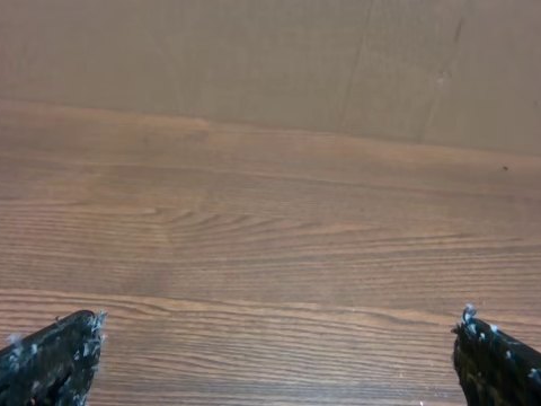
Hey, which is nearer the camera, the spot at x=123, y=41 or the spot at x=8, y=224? the spot at x=8, y=224
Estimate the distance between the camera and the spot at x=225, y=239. about 38.1 cm
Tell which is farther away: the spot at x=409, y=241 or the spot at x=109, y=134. the spot at x=109, y=134
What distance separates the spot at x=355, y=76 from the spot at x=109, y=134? about 38.7 cm
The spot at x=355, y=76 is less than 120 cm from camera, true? yes
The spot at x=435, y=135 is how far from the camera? about 64.2 cm
